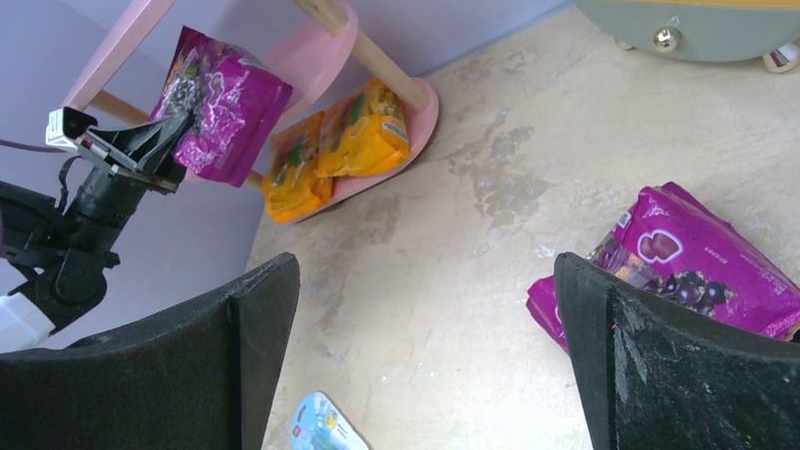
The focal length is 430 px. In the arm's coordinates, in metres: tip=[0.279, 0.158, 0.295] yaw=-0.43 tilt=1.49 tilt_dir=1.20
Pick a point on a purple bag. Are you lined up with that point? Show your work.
Purple bag: at (670, 249)
Where the gripper would land if lowered vertically: (654, 392)
Offset right in the image ≈ 0.053 m
Offset up in the image ≈ 0.073 m
Image right, in the arm's axes = (cos(yaw), sin(yaw)) = (cos(-0.43), sin(-0.43)) = (0.909, -0.417)
Image up, in the arm's axes = (-sin(yaw), cos(yaw)) = (0.417, 0.909)
Move = offset right · image right + offset up · image up = 0.053 · (0.909, -0.417) + 0.073 · (0.417, 0.909) = (0.079, 0.044) m
Goal = tip + move = (0.279, 0.158) + (0.079, 0.044) = (0.358, 0.202) m
Length of the move = √(0.079² + 0.044²) = 0.090 m
Lined up (within 0.02 m)? 0.090 ≥ 0.02, so no
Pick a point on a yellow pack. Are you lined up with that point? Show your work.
Yellow pack: at (365, 148)
Where the gripper would land if lowered vertically: (654, 392)
Offset right in the image ≈ -0.248 m
Offset up in the image ≈ 0.314 m
Image right, in the arm's axes = (cos(yaw), sin(yaw)) = (cos(-0.43), sin(-0.43)) = (0.909, -0.417)
Image up, in the arm's axes = (-sin(yaw), cos(yaw)) = (0.417, 0.909)
Move = offset right · image right + offset up · image up = -0.248 · (0.909, -0.417) + 0.314 · (0.417, 0.909) = (-0.094, 0.389) m
Goal = tip + move = (0.279, 0.158) + (-0.094, 0.389) = (0.185, 0.547) m
Length of the move = √((-0.094)² + 0.389²) = 0.400 m
Lined up (within 0.02 m)? 0.400 ≥ 0.02, so no
